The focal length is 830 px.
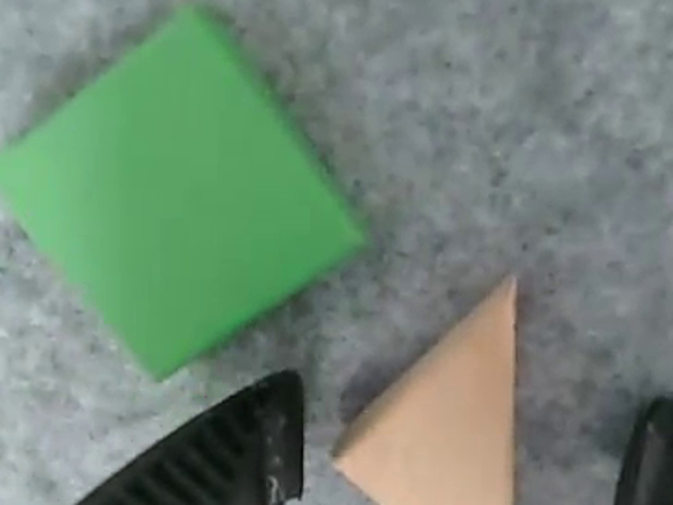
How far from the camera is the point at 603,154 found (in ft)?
0.35

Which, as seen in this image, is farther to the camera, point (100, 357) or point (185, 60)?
point (100, 357)

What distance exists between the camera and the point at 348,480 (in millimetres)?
126

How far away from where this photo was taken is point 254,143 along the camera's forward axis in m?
0.10

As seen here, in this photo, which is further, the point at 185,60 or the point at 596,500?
the point at 596,500

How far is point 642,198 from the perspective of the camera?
0.11 m

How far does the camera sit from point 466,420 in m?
0.11

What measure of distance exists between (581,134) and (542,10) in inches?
0.65

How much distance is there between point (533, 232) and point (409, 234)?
0.66 inches

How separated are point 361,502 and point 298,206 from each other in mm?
50

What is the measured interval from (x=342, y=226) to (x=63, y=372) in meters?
0.05

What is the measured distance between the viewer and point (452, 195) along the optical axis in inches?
4.42

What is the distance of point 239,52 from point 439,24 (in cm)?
2.6

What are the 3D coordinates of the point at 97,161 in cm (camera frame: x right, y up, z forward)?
(-3.0, 1.1, 10.7)

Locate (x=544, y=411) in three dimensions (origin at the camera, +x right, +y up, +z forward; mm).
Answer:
(30, -23, 119)

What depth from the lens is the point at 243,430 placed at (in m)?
0.11

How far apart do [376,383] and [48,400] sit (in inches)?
1.96

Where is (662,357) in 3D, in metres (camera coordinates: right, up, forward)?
(0.045, -0.015, 0.115)

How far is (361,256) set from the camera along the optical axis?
11.6 cm

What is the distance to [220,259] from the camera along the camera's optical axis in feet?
0.36
